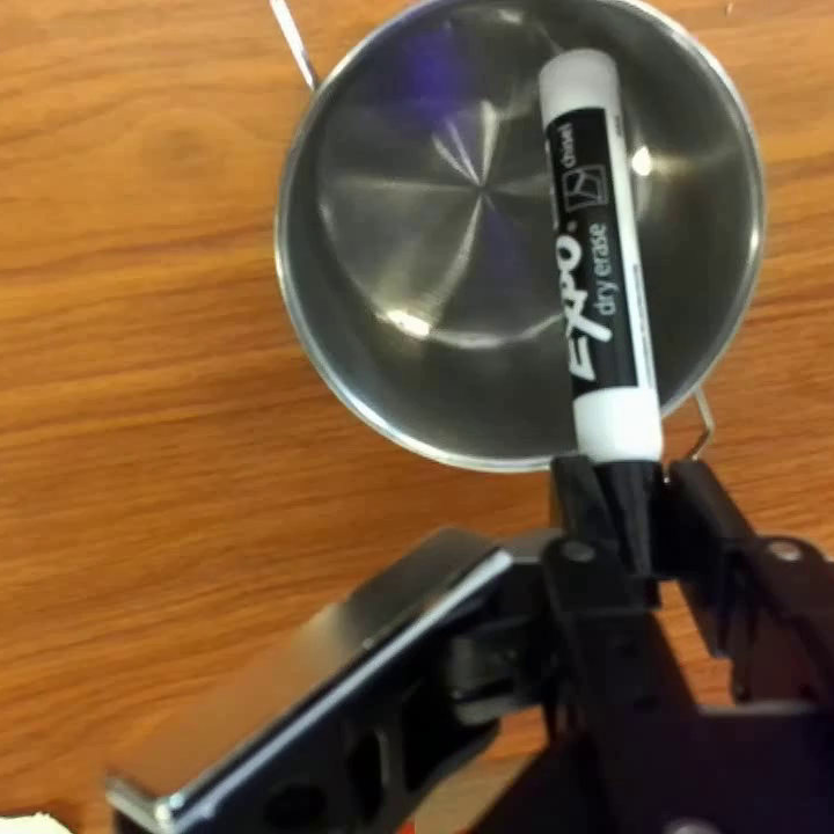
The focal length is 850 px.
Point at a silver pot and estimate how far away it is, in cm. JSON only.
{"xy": [415, 195], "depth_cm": 22.3}
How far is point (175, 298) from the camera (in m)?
0.245
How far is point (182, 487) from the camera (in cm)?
27.0
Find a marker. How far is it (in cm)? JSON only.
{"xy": [600, 273], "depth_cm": 17.2}
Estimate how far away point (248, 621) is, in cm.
29.3
